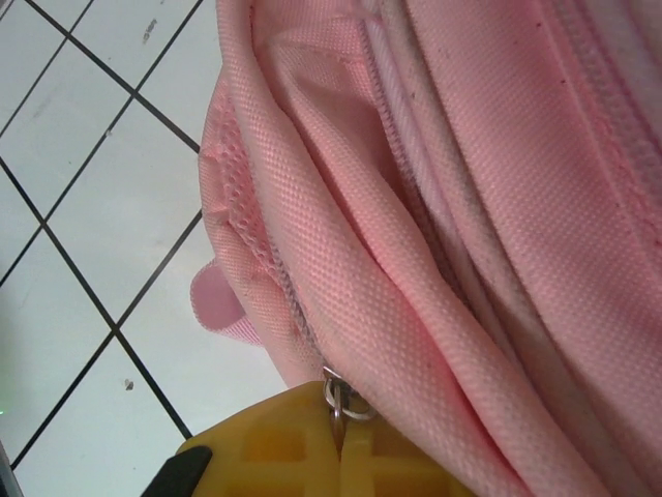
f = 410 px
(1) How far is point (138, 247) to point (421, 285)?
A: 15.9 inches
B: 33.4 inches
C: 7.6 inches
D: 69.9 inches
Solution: C
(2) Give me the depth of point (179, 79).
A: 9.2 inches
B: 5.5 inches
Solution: A
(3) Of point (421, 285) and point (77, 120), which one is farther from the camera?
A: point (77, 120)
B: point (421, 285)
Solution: A
